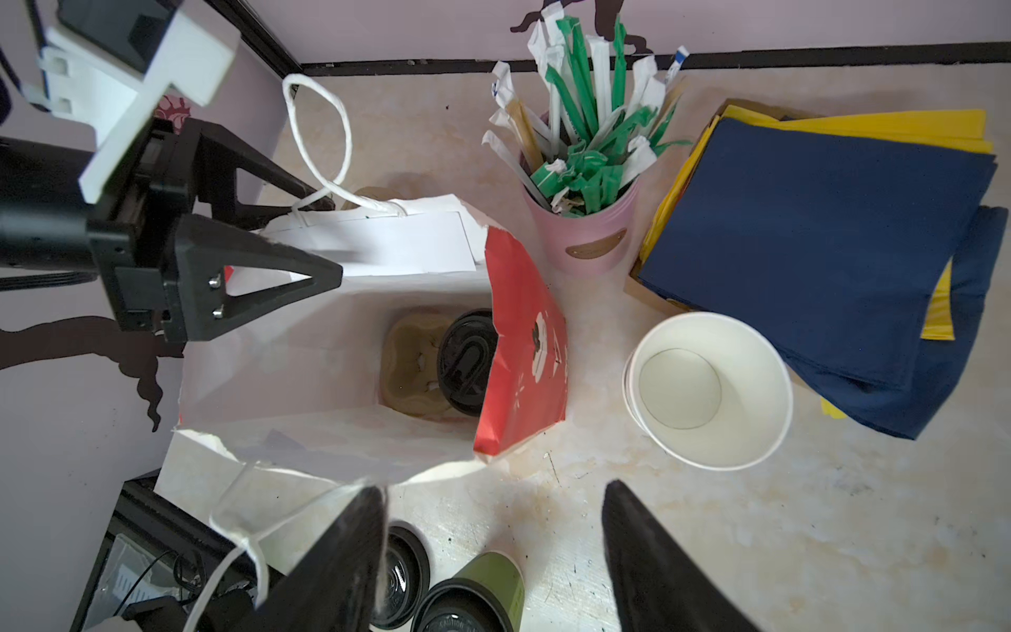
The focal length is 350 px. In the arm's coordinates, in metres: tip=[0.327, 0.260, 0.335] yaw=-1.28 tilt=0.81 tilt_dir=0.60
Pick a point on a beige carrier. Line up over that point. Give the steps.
Beige carrier: at (404, 377)
Spot straight below the gripper: (579, 435)
Gap right in the image ≈ -0.189 m
Gap up in the image ≈ 0.062 m
Image right, in the arm's axes = (cos(yaw), sin(yaw)) = (cos(-1.28), sin(-1.28)) = (0.287, -0.958)
Image up, in the arm's axes = (-sin(yaw), cos(yaw)) = (0.958, 0.287)
Move = gap right · image right + gap up · image up = -0.189 · (0.287, -0.958) + 0.062 · (0.958, 0.287) = (0.005, 0.199) m
Goal = tip + move = (0.327, 0.260) + (0.005, 0.199) = (0.332, 0.459) m
Distance to move = √(0.005² + 0.199²) = 0.199 m
Lined up before moving (within 0.02 m)? 0.199 ≥ 0.02, so no
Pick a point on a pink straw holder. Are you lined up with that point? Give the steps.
Pink straw holder: at (591, 241)
Spot straight below the gripper: (579, 435)
Gap right in the image ≈ 0.033 m
Gap up in the image ≈ 0.161 m
Image right, in the arm's axes = (cos(yaw), sin(yaw)) = (cos(-1.28), sin(-1.28)) = (0.287, -0.958)
Image up, in the arm's axes = (-sin(yaw), cos(yaw)) = (0.958, 0.287)
Move = gap right · image right + gap up · image up = 0.033 · (0.287, -0.958) + 0.161 · (0.958, 0.287) = (0.164, 0.015) m
Goal = tip + move = (0.327, 0.260) + (0.164, 0.015) = (0.491, 0.275) m
Distance to move = √(0.164² + 0.015²) = 0.165 m
Lined up (within 0.02 m)? 0.165 ≥ 0.02, so no
